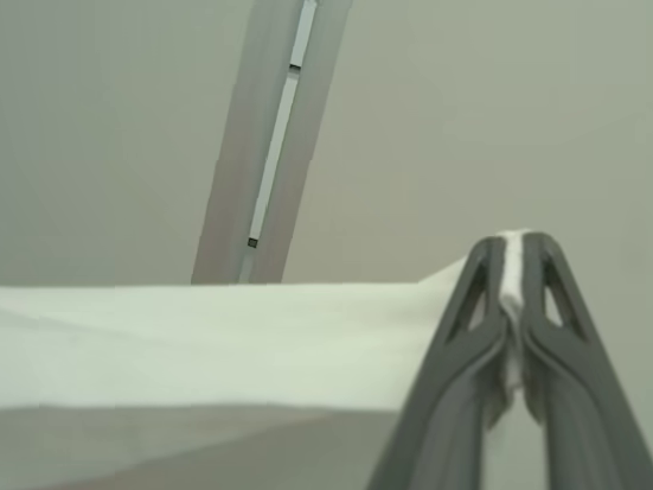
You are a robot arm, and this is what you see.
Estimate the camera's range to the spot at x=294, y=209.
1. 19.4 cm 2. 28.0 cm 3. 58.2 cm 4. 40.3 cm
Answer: 3
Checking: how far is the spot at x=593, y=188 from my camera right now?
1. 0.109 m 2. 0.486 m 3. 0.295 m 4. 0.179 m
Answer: 2
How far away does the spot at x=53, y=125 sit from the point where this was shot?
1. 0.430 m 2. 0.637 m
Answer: 2
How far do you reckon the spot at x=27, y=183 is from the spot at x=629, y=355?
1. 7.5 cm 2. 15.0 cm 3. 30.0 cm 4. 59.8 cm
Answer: 4
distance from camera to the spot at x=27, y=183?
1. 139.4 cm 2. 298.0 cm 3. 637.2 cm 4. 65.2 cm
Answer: 4
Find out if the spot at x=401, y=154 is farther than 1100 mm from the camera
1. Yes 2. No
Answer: 2
